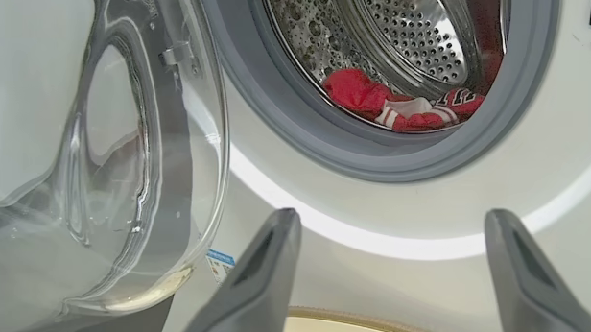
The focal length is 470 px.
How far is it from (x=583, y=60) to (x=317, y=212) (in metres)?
0.290

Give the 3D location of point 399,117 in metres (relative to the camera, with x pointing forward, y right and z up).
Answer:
(0.447, 0.099, 0.047)

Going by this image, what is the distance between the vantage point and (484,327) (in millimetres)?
409

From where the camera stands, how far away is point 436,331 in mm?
450

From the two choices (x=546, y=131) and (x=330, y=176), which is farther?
(x=330, y=176)

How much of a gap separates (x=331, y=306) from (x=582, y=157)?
1.081 feet

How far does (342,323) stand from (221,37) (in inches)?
11.88

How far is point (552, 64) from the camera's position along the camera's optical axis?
27.7 cm

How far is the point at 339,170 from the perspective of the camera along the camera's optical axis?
439 mm

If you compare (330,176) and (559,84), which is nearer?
(559,84)

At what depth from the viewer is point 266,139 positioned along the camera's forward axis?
1.574ft

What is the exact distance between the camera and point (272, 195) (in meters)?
0.500

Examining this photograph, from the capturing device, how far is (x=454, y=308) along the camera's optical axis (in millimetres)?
418

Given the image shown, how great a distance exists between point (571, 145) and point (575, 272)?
9.9 cm

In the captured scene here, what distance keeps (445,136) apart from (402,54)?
353 mm

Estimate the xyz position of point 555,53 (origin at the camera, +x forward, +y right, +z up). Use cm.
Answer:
(27.3, 16.0, 7.1)

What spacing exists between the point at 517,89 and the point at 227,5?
0.264m

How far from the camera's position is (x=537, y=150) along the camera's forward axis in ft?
1.016

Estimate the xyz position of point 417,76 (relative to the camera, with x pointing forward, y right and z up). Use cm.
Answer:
(67.7, 17.8, 13.2)

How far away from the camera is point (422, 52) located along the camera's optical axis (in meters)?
0.664
